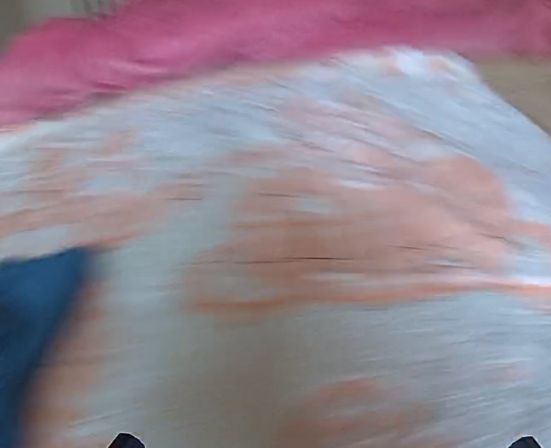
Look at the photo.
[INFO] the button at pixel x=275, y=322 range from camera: Not found
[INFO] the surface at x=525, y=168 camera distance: 0.317 m
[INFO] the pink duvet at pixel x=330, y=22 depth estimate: 0.691 m
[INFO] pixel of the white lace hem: Not in frame
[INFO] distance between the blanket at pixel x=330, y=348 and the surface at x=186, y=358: 0.077 m
